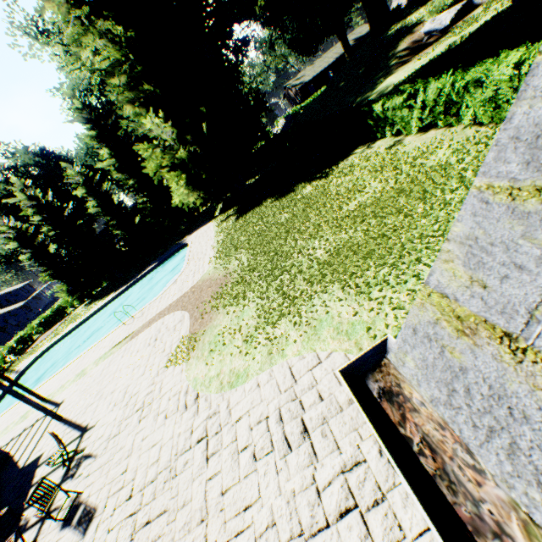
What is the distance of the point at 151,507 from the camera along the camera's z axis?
542cm

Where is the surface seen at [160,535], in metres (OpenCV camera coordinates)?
(-1.98, 4.75, 4.86)

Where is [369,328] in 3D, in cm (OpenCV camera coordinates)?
(202, 117, 555)

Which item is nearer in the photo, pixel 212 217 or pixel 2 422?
pixel 2 422

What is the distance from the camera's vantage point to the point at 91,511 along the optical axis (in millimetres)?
6316

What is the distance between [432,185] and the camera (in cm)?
810

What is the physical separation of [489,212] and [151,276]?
2818 cm

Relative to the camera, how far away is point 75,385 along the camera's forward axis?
13414mm

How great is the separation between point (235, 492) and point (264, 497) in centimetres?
65

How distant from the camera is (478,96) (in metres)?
8.41

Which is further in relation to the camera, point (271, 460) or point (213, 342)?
point (213, 342)

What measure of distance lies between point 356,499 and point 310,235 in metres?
8.16

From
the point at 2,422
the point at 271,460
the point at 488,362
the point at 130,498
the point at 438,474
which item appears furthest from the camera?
the point at 2,422

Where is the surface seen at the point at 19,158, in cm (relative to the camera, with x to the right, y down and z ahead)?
(-3823, -1703, 4112)

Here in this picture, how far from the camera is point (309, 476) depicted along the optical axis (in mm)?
4152

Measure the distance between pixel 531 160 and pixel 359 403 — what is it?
90 centimetres

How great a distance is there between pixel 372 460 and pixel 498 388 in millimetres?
4108

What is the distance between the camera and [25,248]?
2941 cm

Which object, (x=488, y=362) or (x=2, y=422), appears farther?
(x=2, y=422)

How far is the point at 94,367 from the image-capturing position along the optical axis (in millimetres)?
13898

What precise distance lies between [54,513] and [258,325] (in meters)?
7.11

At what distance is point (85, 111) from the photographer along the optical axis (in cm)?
2706

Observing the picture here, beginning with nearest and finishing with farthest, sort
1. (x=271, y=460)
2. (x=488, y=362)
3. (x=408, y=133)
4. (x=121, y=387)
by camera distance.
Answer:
(x=488, y=362), (x=271, y=460), (x=121, y=387), (x=408, y=133)
